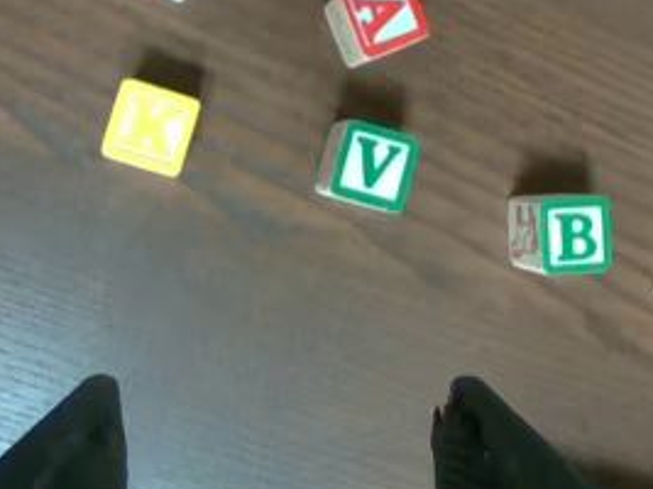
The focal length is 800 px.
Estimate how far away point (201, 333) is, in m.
0.325
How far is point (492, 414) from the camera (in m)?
0.082
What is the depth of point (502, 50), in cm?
34.8
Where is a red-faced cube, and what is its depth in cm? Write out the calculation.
Location: (375, 15)
Opposite edges: (334, 33), (418, 0)
Apparent size = sqrt((418 - 334)**2 + (33 - 0)**2) = 90 px
Physical size ~ 3.5 cm
Depth = focal length * physical size / apparent size = 800 * 3.5 / 90 = 31.1 cm
